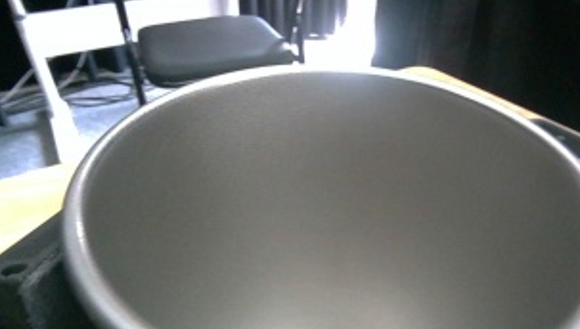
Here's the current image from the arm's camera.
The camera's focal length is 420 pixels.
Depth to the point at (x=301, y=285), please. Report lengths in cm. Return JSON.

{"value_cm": 11.2}

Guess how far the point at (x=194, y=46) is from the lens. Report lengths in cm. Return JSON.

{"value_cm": 106.3}

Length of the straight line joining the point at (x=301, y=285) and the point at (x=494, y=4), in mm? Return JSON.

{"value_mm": 1428}

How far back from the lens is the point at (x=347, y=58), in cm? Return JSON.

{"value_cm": 209.3}

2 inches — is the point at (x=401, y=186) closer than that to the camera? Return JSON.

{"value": false}

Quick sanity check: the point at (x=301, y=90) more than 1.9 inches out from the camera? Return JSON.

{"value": true}

